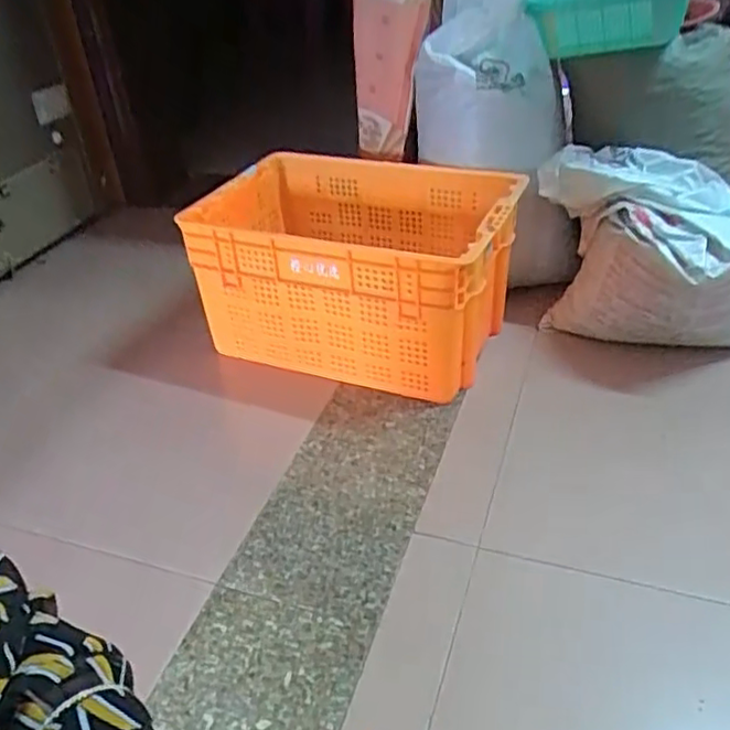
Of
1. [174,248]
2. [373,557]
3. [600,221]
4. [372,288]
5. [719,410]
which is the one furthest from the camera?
[174,248]

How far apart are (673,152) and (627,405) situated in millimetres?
586

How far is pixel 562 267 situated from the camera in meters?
1.653

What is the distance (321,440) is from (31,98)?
116.7 centimetres

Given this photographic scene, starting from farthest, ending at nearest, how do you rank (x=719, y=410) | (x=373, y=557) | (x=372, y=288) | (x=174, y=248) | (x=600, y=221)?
(x=174, y=248) → (x=600, y=221) → (x=719, y=410) → (x=372, y=288) → (x=373, y=557)

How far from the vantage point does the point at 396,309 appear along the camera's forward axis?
1259 millimetres

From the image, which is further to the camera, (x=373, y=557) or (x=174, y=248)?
(x=174, y=248)

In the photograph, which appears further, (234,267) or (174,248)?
(174,248)

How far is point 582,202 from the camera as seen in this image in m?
1.518

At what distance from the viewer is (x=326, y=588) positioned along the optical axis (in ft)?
3.370

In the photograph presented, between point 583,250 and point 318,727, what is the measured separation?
1.130 metres

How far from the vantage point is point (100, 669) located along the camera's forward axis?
0.311 metres

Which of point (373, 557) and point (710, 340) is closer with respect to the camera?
point (373, 557)

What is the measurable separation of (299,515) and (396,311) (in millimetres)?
395

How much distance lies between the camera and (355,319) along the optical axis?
4.322 ft

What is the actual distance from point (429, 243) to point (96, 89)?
4.039ft

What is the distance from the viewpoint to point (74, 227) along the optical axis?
5.933 ft

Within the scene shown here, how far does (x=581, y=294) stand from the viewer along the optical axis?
152.1cm

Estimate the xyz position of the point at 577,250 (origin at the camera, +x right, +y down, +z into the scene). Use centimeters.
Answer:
(47.7, -25.7, 157.9)

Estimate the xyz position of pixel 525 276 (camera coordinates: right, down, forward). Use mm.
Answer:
(394, -218, 1726)

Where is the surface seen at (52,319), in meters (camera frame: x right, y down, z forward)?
(-0.819, -0.120, 1.840)

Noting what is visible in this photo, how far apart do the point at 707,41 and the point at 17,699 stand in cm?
186.2

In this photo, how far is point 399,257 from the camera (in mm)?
1168
